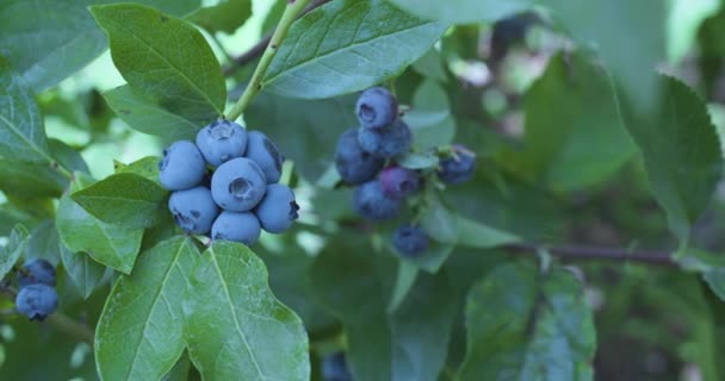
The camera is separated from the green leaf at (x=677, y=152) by 38.1 cm.
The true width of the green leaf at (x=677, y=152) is 2.3 cm.
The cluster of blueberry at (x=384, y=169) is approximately 3.3 cm in width.
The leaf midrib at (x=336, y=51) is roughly 0.1 cm across.
